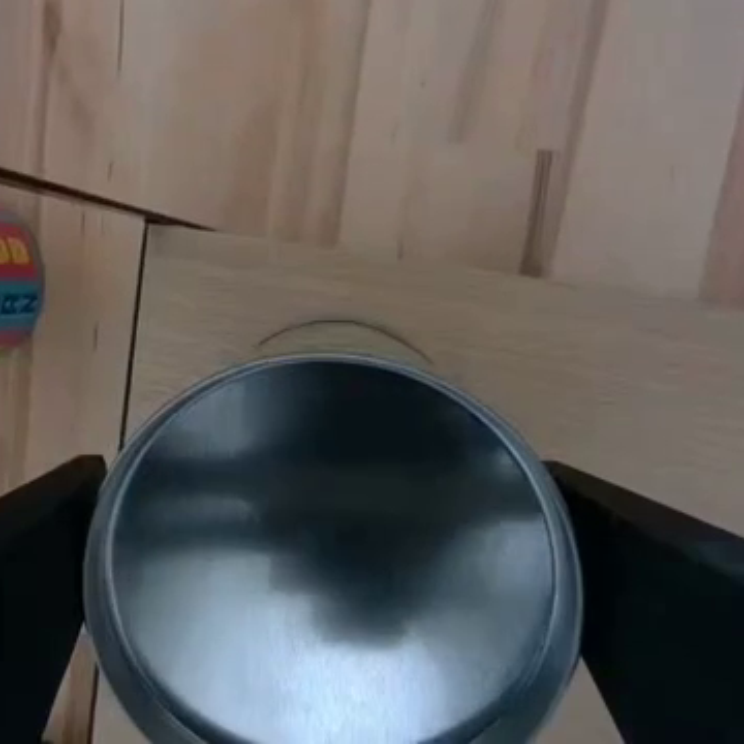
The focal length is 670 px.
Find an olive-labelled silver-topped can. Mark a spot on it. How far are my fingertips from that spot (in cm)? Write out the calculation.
Where the fingertips would meet: pixel (335, 495), depth ≈ 11.0 cm
Olive-labelled silver-topped can: pixel (335, 571), depth ≈ 8.9 cm
Forward = object depth − fingertip depth = 8.9 − 11.0 = -2.1 cm
Right of the fingertips ≈ -0.2 cm
Down from the fingertips ≈ 0.7 cm
Total distance = √(forward² + right² + down²) = √((-2.1)² + (-0.2)² + 0.7²) = 2.2 cm
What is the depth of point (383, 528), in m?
0.089
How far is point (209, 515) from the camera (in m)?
0.090
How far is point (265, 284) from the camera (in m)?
0.190
